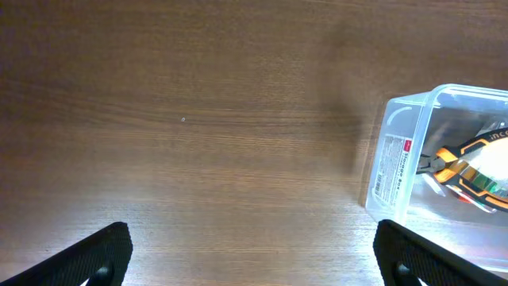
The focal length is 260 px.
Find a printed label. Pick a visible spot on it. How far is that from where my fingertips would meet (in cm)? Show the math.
Where the fingertips would meet: at (252, 235), depth ≈ 9.5 cm
Printed label: at (395, 149), depth ≈ 29.5 cm
Forward = object depth - fingertip depth = 29.5 - 9.5 = 20.0 cm
Right of the fingertips ≈ 16.2 cm
Down from the fingertips ≈ -2.7 cm
Total distance = √(forward² + right² + down²) = √(20.0² + 16.2² + (-2.7)²) = 25.9 cm
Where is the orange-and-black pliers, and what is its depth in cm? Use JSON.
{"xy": [456, 174], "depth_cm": 33.2}
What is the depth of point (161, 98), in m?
0.340
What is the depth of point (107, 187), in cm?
35.4
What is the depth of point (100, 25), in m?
0.327
